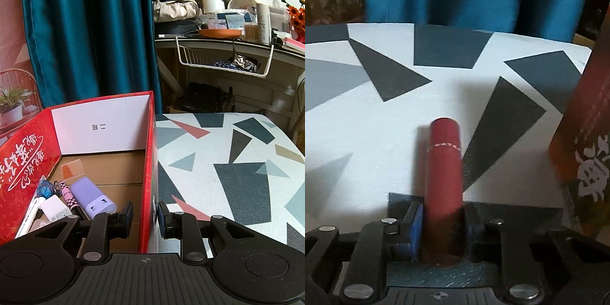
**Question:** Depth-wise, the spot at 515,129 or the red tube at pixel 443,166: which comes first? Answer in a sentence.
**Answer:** Pretty sure it's the red tube at pixel 443,166.

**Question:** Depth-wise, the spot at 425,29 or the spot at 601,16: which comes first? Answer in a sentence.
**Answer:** Pretty sure it's the spot at 425,29.

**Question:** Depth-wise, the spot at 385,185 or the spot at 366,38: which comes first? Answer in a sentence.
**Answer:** Pretty sure it's the spot at 385,185.

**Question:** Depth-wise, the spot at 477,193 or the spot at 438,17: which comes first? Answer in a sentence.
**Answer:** Pretty sure it's the spot at 477,193.

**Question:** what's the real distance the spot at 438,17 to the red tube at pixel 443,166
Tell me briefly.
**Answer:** roughly 28.7 cm

